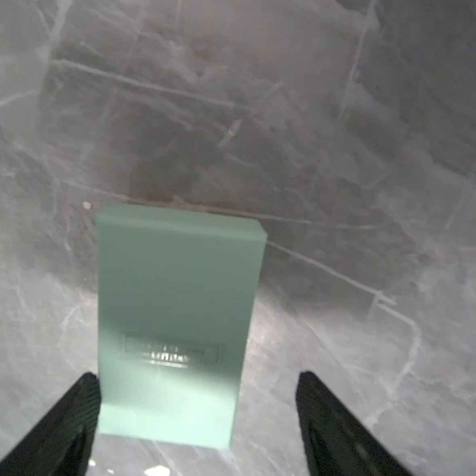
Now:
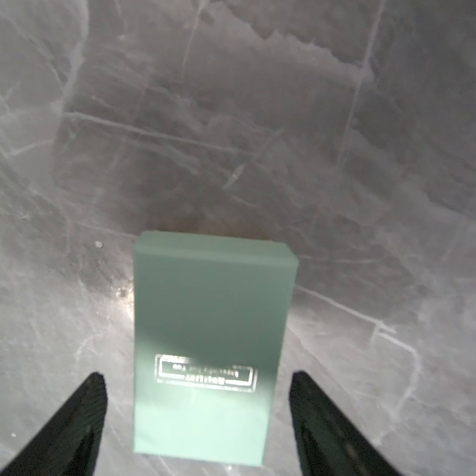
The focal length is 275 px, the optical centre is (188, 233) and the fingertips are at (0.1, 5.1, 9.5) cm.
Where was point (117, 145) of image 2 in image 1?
[108, 96]
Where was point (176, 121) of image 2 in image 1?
[169, 71]
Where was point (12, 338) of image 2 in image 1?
out of view
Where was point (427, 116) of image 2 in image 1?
[434, 70]
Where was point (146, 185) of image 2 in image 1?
[137, 141]
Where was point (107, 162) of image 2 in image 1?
[97, 115]
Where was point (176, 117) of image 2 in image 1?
[170, 67]
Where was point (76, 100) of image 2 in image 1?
[64, 46]
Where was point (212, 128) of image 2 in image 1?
[208, 80]
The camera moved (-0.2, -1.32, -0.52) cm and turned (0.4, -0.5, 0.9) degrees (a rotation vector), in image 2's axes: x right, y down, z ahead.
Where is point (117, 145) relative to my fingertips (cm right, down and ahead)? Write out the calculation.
In image 1: (108, 96)
Lens distortion: small
With the camera's turn undone = (108, 96) rotated by (-0.4, 0.5, -0.9) degrees = (109, 100)
Parallax in y = 100 − 145 = -45 px
Pixels from centre = 100 − 233 = -133 px
Depth = (focal length × move down − pixels from centre × move ahead) / parallax = (275 × (-1.32) − (-133) × (-0.52)) / (-45) = (-363 − 69.16) / (-45) = -432.16 / (-45) = 9.6 cm
Right of the camera ≈ -2.5 cm
Down from the camera ≈ -2.9 cm
Offset = (right, down, depth) − fingertips = (-2.5, -2.9, 9.6) − (0.1, 5.1, 9.5) = (-2.6, -8.0, 0.1) cm
Between the fingers? no
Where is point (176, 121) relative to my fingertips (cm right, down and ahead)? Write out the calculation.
In image 1: (169, 71)
Lens distortion: small
With the camera's turn undone = (169, 71) rotated by (-0.4, 0.5, -0.9) degrees = (169, 74)
Parallax in y = 74 − 121 = -47 px
Pixels from centre = 74 − 233 = -159 px
Depth = (focal length × move down − pixels from centre × move ahead) / parallax = (275 × (-1.32) − (-159) × (-0.52)) / (-47) = (-363 − 82.68) / (-47) = -445.68 / (-47) = 9.5 cm
Right of the camera ≈ -0.4 cm
Down from the camera ≈ -3.6 cm
Offset = (right, down, depth) − fingertips = (-0.4, -3.6, 9.5) − (0.1, 5.1, 9.5) = (-0.5, -8.7, 0.0) cm
Between the fingers? no
